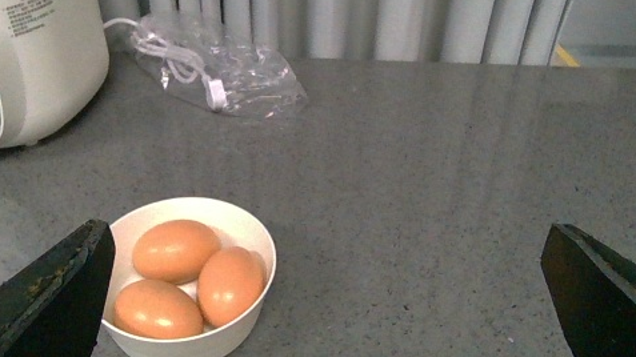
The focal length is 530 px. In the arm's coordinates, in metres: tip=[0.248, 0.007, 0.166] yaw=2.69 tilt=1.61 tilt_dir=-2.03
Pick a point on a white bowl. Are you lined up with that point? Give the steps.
White bowl: pixel (192, 344)
Spot straight below the gripper: below the picture
Error right in the picture ≈ -0.059 m
Error up in the picture ≈ 0.121 m
Picture right, in the arm's axes = (cos(yaw), sin(yaw)) = (cos(2.69), sin(2.69)) = (-0.900, 0.436)
Picture up, in the arm's axes = (-sin(yaw), cos(yaw)) = (-0.436, -0.900)
Move = error right * picture right + error up * picture up = -0.059 * (-0.900, 0.436) + 0.121 * (-0.436, -0.900) = (0.000, -0.135) m
Goal = tip + move = (0.248, 0.007) + (0.000, -0.135) = (0.248, -0.128) m
Distance to move = sqrt(0.000^2 + (-0.135)^2) = 0.135 m
Lined up (within 0.02 m)? 0.135 >= 0.02, so no
